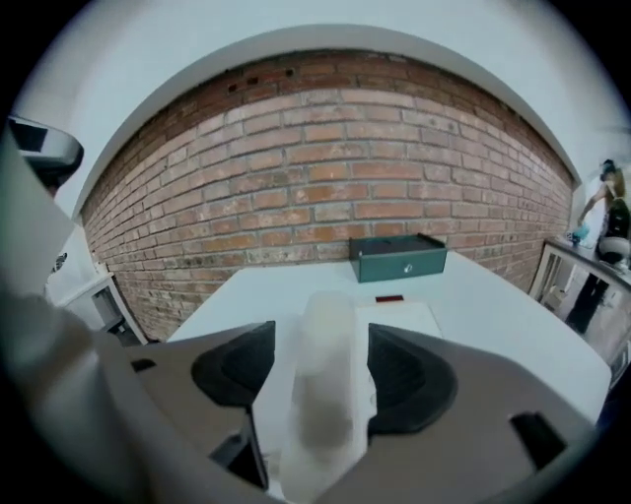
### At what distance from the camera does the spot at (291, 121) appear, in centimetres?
35.3 cm

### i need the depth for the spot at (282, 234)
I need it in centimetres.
46.9 cm

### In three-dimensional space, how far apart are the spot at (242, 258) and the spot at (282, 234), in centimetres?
18.0 cm

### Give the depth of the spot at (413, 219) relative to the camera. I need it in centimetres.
43.6 cm

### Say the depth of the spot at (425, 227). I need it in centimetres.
44.4 cm

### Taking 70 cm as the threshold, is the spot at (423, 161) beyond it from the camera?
no

